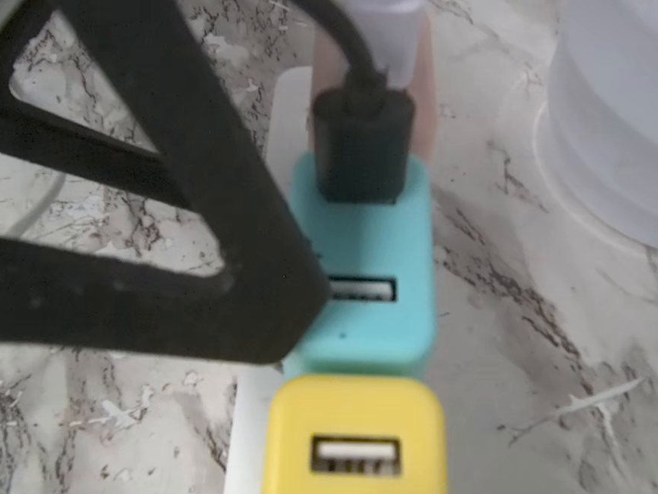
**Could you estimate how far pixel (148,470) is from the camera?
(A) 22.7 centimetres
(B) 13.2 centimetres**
(B) 13.2 centimetres

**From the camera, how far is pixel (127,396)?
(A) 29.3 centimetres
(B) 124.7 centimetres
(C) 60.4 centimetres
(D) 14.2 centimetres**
(D) 14.2 centimetres

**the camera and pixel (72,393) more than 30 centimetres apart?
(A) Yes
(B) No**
(B) No

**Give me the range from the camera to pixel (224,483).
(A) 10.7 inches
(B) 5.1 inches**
(B) 5.1 inches

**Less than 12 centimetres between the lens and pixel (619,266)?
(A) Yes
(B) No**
(B) No

